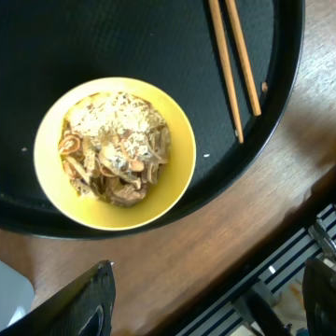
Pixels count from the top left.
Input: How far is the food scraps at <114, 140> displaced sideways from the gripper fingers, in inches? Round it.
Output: 3 to the left
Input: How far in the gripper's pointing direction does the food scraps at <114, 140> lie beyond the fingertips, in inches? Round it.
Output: 7
